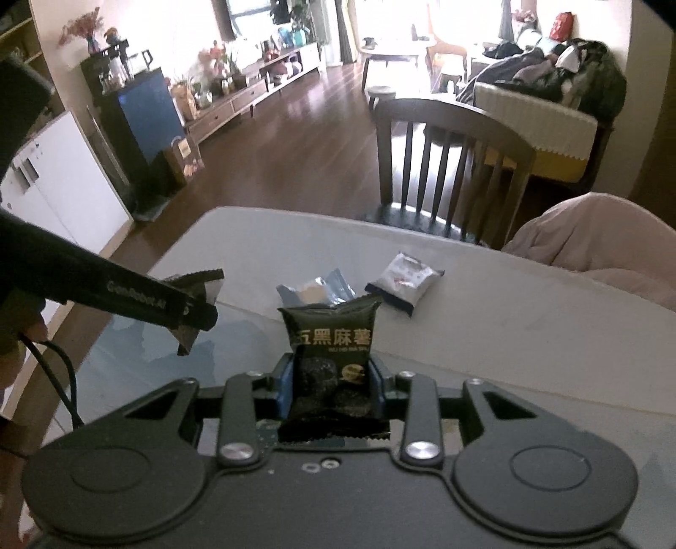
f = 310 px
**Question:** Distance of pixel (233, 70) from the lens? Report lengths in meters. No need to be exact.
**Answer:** 2.31 meters

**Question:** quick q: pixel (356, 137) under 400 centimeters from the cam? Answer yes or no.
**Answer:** yes

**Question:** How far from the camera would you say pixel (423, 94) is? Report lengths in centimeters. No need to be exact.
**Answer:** 265 centimeters

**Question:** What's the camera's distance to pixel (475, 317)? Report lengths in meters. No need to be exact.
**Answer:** 0.35 meters

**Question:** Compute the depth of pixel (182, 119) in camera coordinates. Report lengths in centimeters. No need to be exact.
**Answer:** 197 centimeters

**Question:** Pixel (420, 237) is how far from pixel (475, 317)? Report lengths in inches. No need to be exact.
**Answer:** 6 inches

